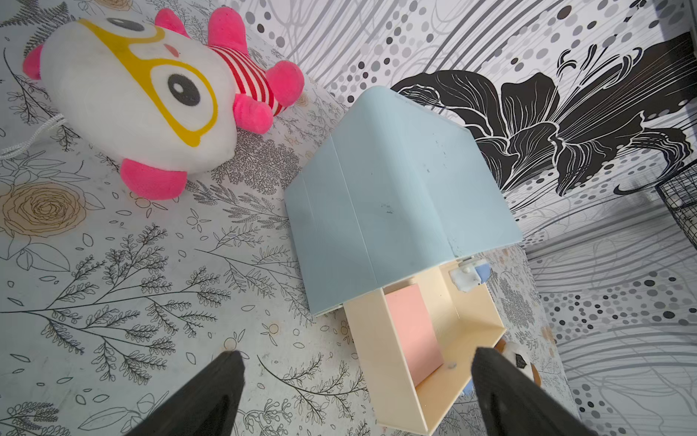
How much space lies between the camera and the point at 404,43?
0.393 meters

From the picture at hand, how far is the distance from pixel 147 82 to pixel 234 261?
0.142 metres

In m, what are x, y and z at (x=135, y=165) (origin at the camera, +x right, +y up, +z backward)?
(-0.153, 0.035, -0.183)

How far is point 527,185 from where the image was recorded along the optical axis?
596 mm

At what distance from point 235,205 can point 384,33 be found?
33.1 cm

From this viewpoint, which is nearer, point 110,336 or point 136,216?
point 110,336

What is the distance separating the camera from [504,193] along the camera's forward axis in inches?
24.47

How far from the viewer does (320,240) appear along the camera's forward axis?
0.234m

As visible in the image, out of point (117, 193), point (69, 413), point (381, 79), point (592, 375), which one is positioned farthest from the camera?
point (592, 375)

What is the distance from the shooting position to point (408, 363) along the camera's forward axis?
8.72 inches

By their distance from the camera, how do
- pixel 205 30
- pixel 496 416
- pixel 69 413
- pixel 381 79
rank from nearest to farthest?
pixel 496 416 → pixel 69 413 → pixel 205 30 → pixel 381 79

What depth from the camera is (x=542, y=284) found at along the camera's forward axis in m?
0.735

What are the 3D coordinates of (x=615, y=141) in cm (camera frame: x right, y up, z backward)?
(53.6, 14.4, -49.0)

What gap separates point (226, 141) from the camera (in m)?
0.218

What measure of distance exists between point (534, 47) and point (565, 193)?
0.386 m

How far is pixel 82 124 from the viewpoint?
0.547 feet

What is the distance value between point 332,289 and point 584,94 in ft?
1.787

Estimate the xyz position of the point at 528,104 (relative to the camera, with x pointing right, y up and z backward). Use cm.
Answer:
(33.0, 19.4, -45.2)

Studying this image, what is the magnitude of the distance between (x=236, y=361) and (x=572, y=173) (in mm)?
737

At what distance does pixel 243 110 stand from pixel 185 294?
0.162m

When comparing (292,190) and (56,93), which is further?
(292,190)

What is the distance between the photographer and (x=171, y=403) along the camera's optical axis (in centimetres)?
6.8

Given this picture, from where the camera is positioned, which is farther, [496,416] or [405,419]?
[405,419]
